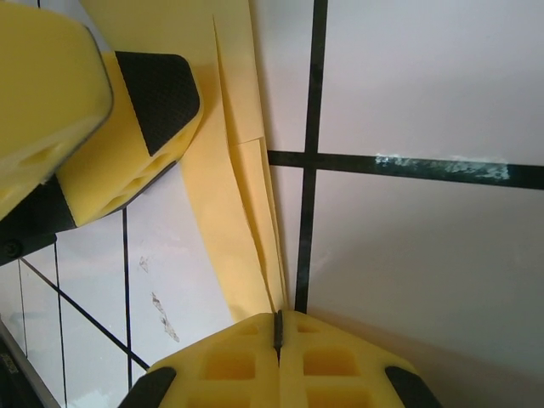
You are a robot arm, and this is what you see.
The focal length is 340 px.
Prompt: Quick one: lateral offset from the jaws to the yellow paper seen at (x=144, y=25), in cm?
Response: 5.0 to the left

